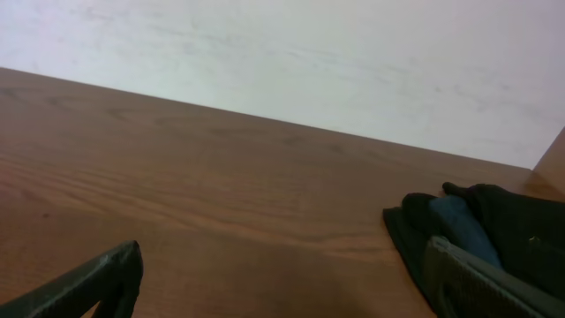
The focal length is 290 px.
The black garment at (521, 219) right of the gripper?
Yep.
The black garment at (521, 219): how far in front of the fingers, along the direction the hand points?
23.6 centimetres.
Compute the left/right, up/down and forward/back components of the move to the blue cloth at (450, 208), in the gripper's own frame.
Right 23.5 centimetres, down 15.7 centimetres, forward 26.0 centimetres.
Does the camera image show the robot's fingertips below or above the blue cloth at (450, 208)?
Below.
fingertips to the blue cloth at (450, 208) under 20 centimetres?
Nope.
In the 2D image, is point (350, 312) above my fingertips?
Nope.
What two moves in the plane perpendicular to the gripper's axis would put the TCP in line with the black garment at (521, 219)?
Right 31.5 centimetres, down 15.7 centimetres.
